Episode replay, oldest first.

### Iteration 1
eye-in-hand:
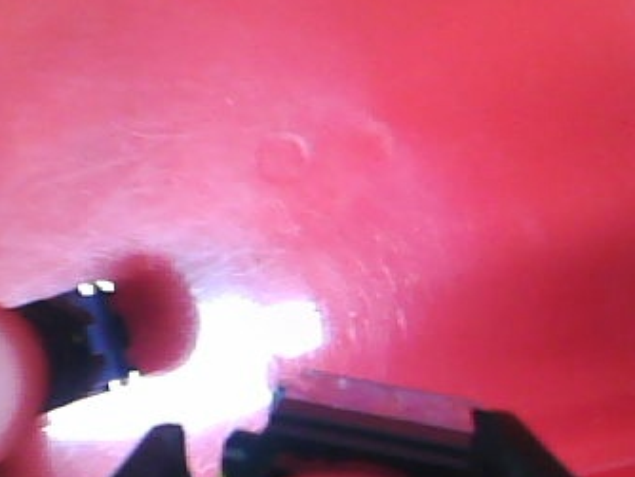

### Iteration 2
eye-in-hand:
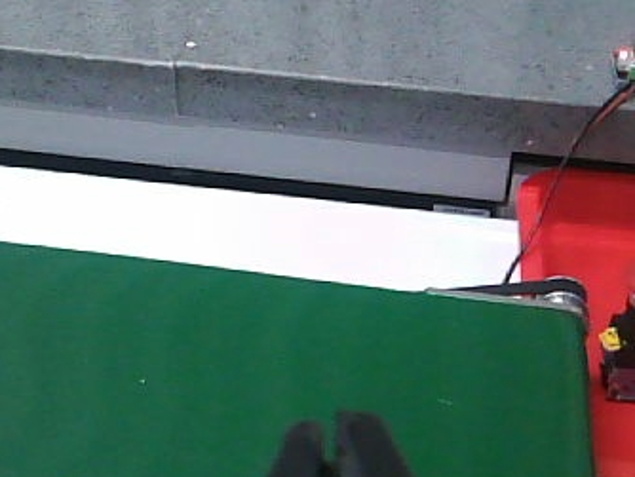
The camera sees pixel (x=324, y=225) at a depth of 62.1 cm.
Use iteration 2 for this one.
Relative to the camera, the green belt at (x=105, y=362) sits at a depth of 41.6 cm.
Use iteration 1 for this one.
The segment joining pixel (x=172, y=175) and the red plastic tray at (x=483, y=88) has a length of 9.4 cm.
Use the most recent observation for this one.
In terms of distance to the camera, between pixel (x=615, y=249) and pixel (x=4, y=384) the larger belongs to pixel (x=615, y=249).
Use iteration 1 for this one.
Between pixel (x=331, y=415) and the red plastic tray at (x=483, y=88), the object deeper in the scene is the red plastic tray at (x=483, y=88).
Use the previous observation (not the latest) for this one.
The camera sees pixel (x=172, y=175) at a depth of 27.5 cm.
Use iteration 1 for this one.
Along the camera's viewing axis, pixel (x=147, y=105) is 27.6 cm out.
